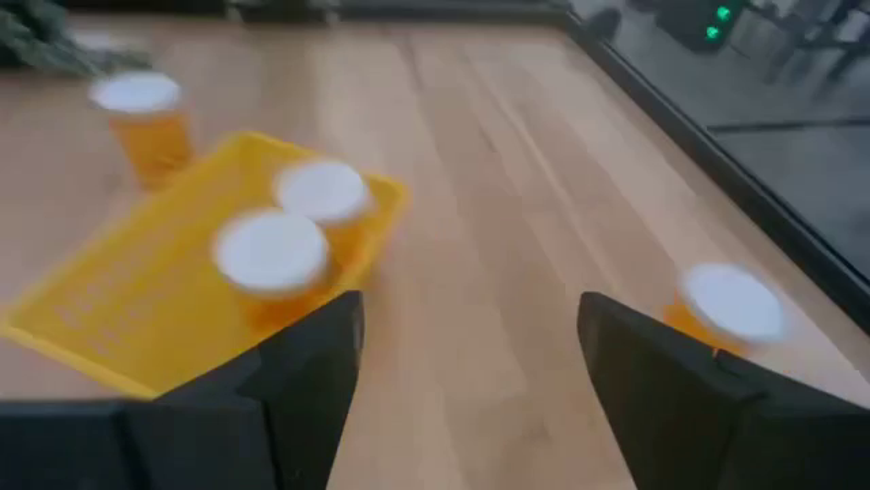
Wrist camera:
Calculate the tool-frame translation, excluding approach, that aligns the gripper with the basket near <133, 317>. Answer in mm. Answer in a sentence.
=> Go 158 mm left and 52 mm down.
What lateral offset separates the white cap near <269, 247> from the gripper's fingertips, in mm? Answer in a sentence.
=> It's 83 mm left.
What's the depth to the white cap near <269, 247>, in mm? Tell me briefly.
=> Close to 191 mm.
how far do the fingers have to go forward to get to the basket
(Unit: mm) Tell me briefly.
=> About 92 mm along the axis.
